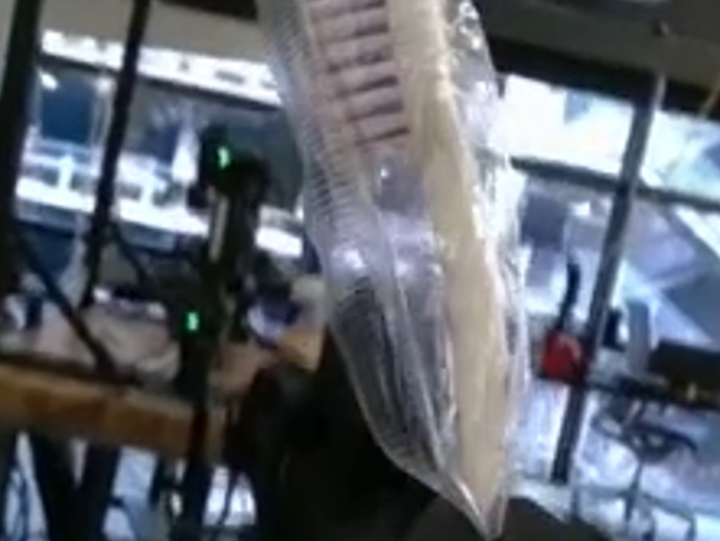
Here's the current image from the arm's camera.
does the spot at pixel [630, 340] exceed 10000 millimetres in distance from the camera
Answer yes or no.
no

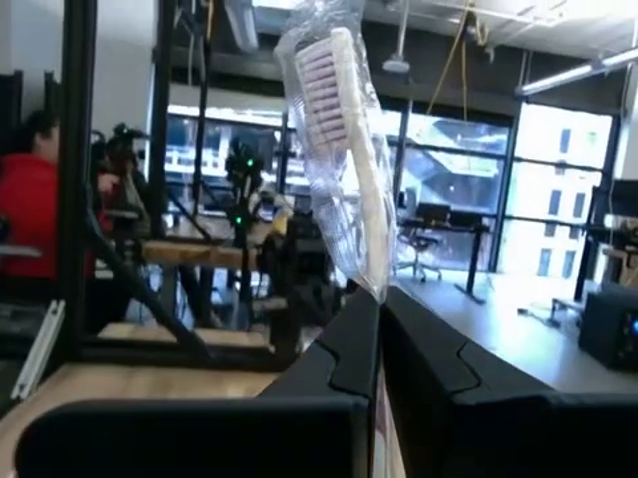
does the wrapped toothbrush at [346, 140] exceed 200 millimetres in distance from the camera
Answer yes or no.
no

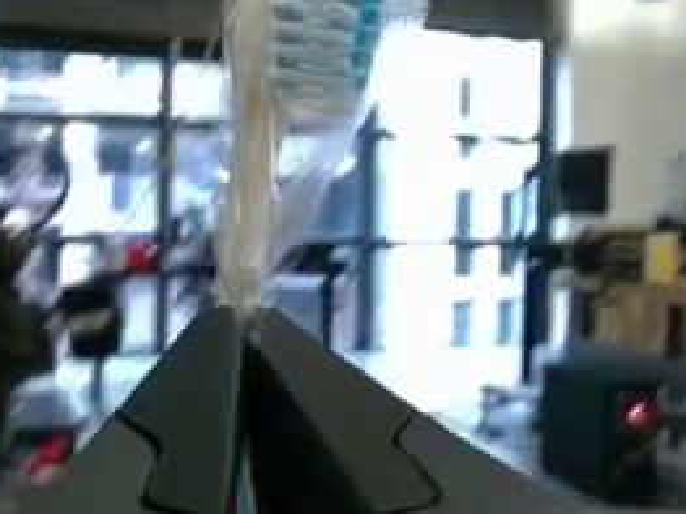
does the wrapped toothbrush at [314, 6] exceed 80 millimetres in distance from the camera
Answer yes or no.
yes

